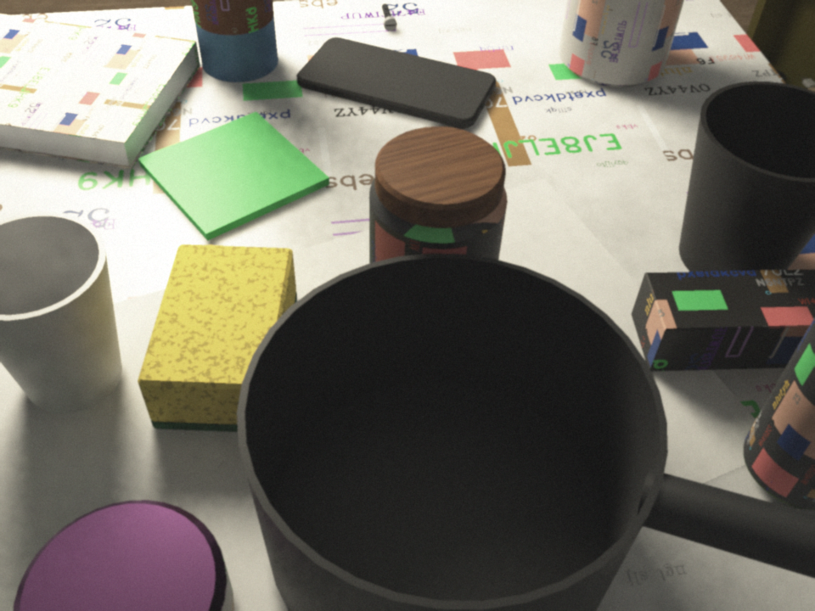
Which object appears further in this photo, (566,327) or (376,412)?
(376,412)

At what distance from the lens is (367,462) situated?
426 mm

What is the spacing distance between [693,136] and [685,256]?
0.139m

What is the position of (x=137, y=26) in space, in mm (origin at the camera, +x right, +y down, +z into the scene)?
(-223, -231, 705)

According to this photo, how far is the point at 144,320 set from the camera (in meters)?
0.490

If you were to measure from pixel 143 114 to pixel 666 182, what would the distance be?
1.190 feet

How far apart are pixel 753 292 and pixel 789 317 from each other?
0.077ft

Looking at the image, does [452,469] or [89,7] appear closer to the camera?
[452,469]

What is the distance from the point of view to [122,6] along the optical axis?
7.066 feet

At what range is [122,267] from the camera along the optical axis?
1.700 feet

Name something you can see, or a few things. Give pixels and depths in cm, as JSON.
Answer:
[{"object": "bolt", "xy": [389, 19], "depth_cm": 70.3}, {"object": "tile", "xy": [233, 174], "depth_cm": 57.1}]

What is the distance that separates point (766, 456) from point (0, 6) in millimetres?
2253

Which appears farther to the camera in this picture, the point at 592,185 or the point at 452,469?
the point at 592,185

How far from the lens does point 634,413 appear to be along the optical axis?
366 mm

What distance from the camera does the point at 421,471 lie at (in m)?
0.423

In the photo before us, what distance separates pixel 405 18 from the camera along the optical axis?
0.727 m

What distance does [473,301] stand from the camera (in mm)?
414

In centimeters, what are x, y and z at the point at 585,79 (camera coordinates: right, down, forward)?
(13.9, -17.7, 66.8)
